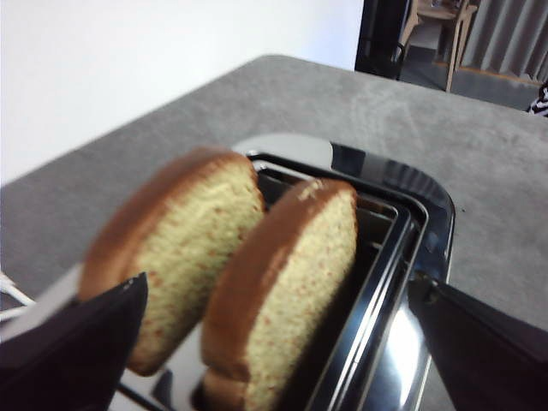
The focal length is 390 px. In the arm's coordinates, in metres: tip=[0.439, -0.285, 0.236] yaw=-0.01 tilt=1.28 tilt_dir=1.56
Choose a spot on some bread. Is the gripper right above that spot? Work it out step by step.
Bread: pixel (276, 287)
Where the gripper would land: (280, 289)
Offset right in the image ≈ -0.001 m
Offset up in the image ≈ 0.001 m
Image right, in the arm's axes = (cos(yaw), sin(yaw)) = (cos(-0.01), sin(-0.01)) = (1.000, -0.010)
Image up, in the arm's axes = (-sin(yaw), cos(yaw)) = (0.010, 1.000)
Move = offset right × image right + offset up × image up = -0.001 × (1.000, -0.010) + 0.001 × (0.010, 1.000) = (-0.001, 0.001) m
New position = tip + move = (0.439, -0.285) + (-0.001, 0.001) = (0.438, -0.284) m
Distance to move = √((-0.001)² + 0.001²) = 0.001 m
Lined up (within 0.02 m)? 0.001 < 0.02, so yes
